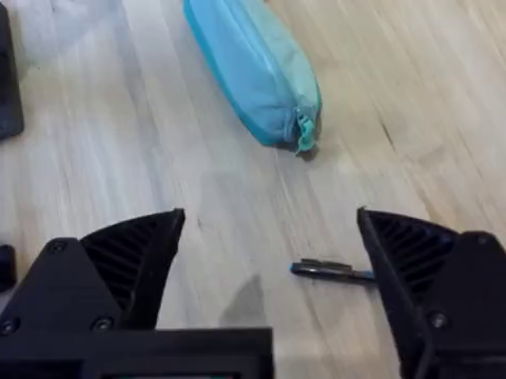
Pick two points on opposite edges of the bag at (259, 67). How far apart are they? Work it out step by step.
Real size: about 9.1 cm
Endpoints: (222, 90), (298, 44)
Size in the image = sqrt((298 - 222)^2 + (90 - 44)^2) = 89 px
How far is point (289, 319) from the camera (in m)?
0.35
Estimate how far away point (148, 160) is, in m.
0.42
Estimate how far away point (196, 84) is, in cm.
44.1
